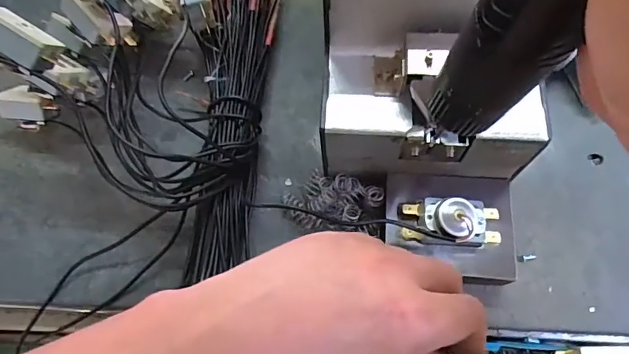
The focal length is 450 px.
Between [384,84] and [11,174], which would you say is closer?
[384,84]

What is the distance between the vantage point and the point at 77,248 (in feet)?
1.03

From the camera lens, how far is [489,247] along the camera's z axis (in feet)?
0.92

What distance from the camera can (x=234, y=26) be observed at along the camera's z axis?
34.1cm

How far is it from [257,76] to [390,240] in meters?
0.15

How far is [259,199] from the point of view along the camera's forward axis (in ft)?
1.04

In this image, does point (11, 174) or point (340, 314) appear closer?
point (340, 314)

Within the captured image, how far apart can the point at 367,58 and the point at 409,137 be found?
5.6cm

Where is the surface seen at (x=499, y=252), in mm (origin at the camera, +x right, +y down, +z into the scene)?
(116, 47, 279)

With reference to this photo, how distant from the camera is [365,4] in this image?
26.6 cm

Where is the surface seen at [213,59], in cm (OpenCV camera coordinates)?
(-7.6, -8.9, 33.7)

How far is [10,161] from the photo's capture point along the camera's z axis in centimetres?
35.0

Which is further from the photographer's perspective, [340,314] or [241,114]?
[241,114]

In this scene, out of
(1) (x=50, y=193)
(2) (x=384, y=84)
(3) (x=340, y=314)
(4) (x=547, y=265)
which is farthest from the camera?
(1) (x=50, y=193)

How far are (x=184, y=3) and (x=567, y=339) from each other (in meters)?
0.34

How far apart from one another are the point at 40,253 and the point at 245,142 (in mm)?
170

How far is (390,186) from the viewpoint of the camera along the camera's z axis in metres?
0.30

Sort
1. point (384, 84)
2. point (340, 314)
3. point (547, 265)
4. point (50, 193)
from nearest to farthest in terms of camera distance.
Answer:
point (340, 314) → point (384, 84) → point (547, 265) → point (50, 193)

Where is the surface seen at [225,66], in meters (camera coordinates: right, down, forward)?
(-0.065, -0.081, 0.328)

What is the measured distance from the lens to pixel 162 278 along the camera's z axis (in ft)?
1.01

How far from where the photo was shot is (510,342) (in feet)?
0.94

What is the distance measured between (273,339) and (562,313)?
0.713ft
